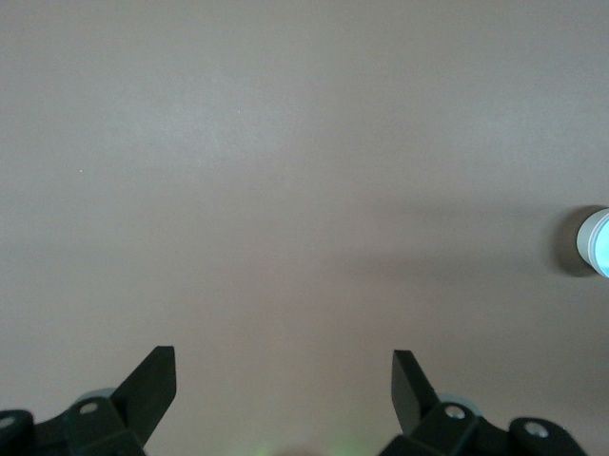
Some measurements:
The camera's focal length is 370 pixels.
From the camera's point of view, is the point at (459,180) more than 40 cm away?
yes

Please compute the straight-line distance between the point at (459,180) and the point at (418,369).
51.8 cm

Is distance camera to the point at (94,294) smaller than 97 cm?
yes

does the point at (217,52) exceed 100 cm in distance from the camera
no

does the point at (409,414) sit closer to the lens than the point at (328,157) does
yes

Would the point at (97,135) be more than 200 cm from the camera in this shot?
no

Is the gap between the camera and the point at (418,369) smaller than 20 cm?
yes

